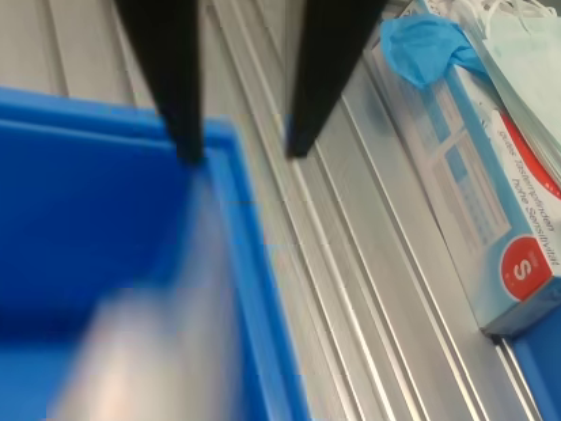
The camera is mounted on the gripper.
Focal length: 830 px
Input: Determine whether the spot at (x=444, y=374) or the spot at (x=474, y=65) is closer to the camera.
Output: the spot at (x=444, y=374)
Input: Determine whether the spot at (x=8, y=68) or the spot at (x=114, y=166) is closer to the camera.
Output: the spot at (x=114, y=166)
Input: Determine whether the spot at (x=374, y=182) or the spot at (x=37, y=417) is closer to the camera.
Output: the spot at (x=37, y=417)
